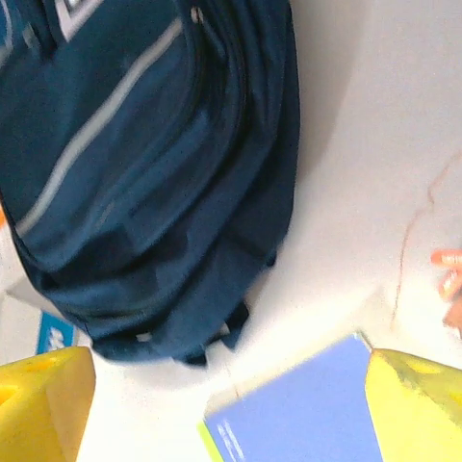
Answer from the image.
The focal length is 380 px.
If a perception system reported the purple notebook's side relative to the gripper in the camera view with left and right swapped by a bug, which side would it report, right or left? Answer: left
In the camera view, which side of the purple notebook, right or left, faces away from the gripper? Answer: right
